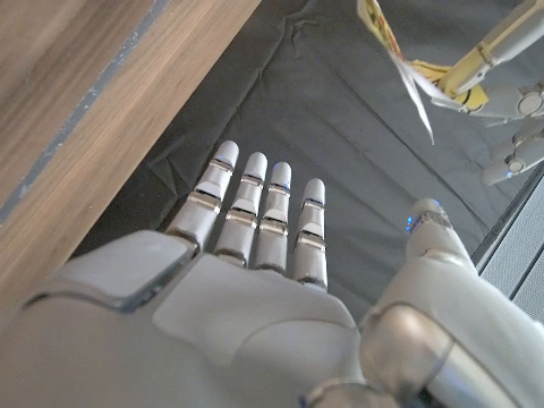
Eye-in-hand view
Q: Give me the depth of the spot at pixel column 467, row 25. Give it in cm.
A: Maybe 56.6 cm.
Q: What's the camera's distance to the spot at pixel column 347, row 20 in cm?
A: Somewhere near 55.0 cm.
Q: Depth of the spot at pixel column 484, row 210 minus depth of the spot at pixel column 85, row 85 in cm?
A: Estimated 35.5 cm.
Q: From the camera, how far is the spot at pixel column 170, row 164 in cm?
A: The spot at pixel column 170, row 164 sits about 53.5 cm away.
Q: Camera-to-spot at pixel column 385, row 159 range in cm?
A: It's roughly 56.6 cm from the lens.
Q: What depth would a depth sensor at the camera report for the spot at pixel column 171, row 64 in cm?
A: It's roughly 35.0 cm from the lens.
